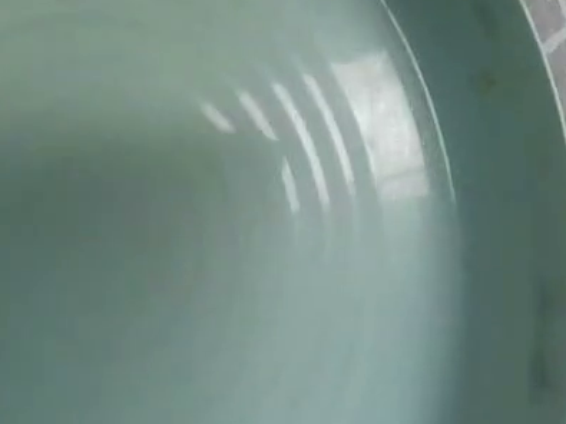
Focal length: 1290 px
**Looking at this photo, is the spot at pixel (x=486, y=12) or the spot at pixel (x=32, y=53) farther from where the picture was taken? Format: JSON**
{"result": "spot at pixel (x=486, y=12)"}

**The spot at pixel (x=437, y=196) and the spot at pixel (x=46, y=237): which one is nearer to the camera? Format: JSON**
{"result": "spot at pixel (x=46, y=237)"}

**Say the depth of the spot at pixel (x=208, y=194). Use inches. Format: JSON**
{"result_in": 9.3}

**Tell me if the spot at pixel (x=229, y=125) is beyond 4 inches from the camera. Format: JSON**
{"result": true}

